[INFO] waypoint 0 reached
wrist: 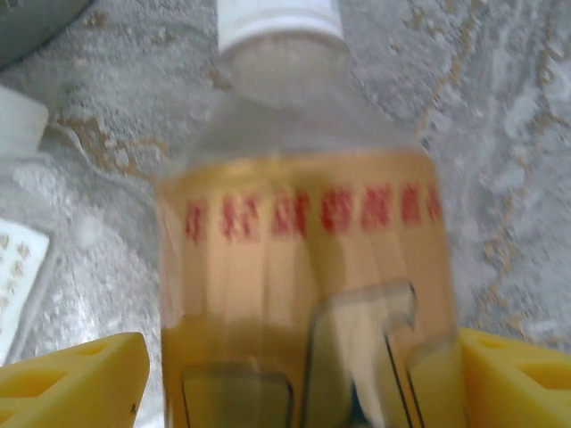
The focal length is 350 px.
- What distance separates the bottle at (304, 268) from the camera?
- 5.7 centimeters
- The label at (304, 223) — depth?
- 5.7 centimeters
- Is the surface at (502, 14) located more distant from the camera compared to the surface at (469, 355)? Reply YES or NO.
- YES
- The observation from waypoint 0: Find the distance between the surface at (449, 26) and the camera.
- 11.5 centimeters
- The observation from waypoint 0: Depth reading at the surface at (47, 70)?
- 12.3 centimeters
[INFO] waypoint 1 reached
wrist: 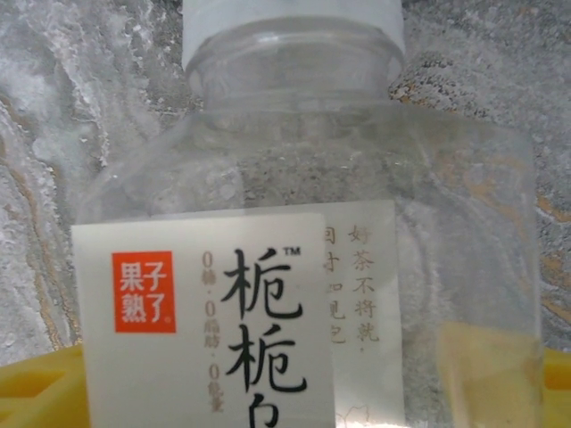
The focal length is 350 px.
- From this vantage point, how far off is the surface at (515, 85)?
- 9.1 centimeters
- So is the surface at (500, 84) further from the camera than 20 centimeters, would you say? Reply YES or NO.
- NO
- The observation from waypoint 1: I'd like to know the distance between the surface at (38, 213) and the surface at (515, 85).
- 13.2 centimeters
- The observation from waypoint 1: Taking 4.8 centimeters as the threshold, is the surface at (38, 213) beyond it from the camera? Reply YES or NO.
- YES
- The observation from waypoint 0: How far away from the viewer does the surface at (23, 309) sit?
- 12.3 centimeters
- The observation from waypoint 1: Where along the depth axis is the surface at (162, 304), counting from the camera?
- 5.6 centimeters
